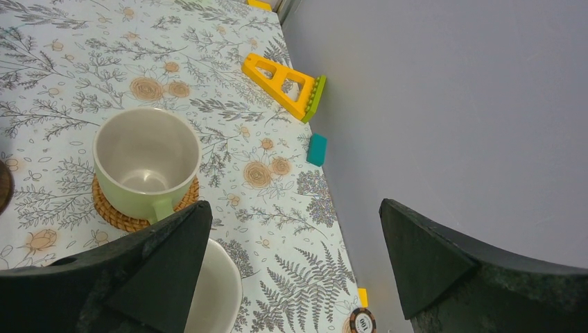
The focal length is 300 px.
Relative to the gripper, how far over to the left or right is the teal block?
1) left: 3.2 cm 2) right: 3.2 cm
2
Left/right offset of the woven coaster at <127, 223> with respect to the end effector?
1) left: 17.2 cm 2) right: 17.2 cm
1
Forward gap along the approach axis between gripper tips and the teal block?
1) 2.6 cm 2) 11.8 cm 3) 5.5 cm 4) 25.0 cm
4
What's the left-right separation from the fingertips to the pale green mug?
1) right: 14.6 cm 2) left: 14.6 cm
2
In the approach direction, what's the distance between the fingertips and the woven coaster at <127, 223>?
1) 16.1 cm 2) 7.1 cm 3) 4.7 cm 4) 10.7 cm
2
